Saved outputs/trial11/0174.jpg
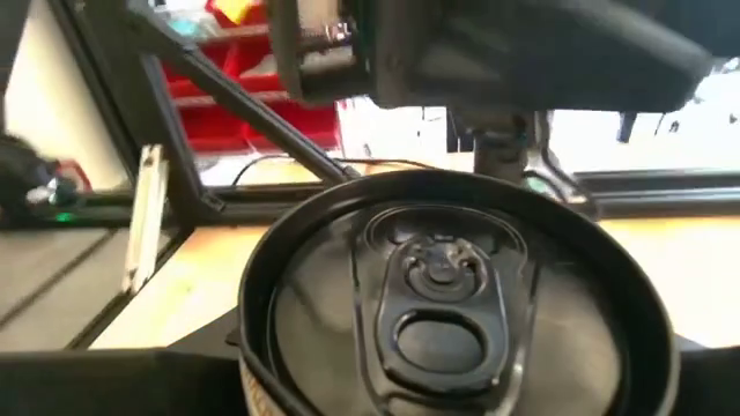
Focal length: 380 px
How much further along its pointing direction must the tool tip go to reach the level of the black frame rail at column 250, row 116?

About 11.0 inches along the axis.

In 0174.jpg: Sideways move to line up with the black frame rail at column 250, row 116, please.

About 5.4 inches left, I think.

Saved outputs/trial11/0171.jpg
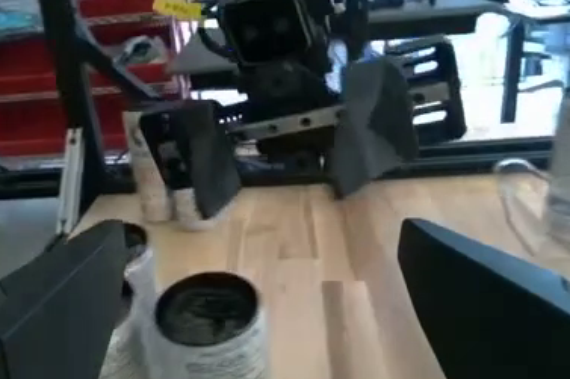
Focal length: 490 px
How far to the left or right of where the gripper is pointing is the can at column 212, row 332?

I'd say 0.6 inches left.

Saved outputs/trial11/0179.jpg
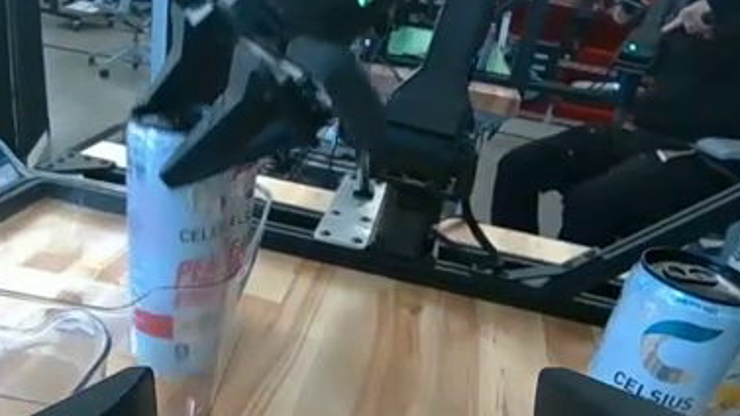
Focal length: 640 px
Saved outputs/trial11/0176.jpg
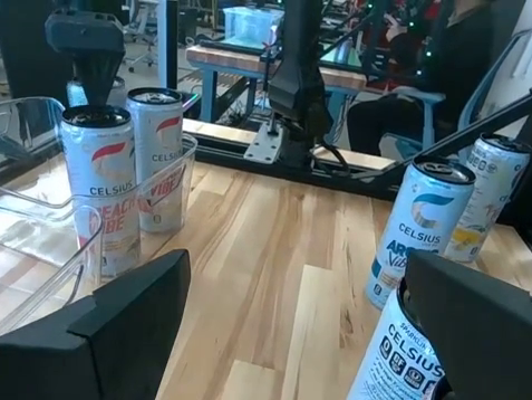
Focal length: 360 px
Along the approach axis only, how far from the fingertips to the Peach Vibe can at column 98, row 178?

7.4 inches in the pointing direction.

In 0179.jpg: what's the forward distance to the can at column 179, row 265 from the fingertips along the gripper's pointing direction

The can at column 179, row 265 is 8.8 inches ahead.

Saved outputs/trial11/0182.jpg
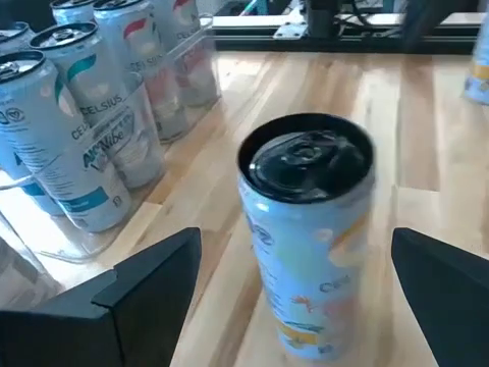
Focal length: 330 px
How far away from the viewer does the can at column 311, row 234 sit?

Looks like 4.5 inches.

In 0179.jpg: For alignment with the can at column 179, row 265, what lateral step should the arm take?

Close to 2.9 inches left.

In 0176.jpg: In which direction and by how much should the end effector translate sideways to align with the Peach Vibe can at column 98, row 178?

Estimate: 6.0 inches left.

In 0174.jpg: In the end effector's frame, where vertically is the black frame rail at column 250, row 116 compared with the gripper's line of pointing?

Should be 0.4 inches up.

